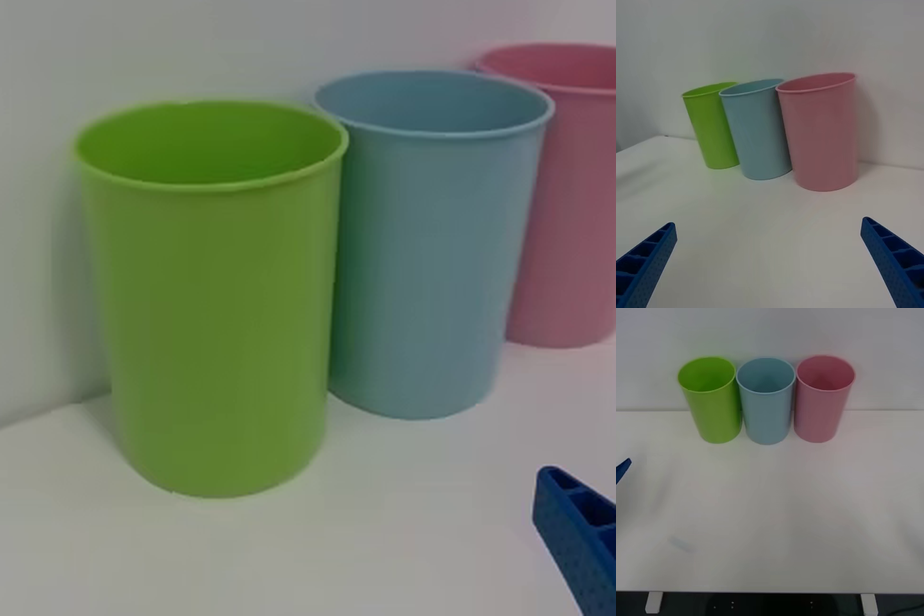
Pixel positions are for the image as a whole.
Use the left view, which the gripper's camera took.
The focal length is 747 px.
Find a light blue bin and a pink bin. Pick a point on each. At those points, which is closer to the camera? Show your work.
Light blue bin: at (431, 247), depth ~ 49.1 cm
Pink bin: at (586, 198), depth ~ 57.0 cm
Comparison: 49.1 < 57.0
Answer: light blue bin
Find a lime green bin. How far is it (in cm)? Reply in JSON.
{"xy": [211, 302], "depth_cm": 41.8}
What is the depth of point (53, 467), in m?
0.522
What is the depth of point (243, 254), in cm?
40.5
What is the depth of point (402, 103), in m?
0.589
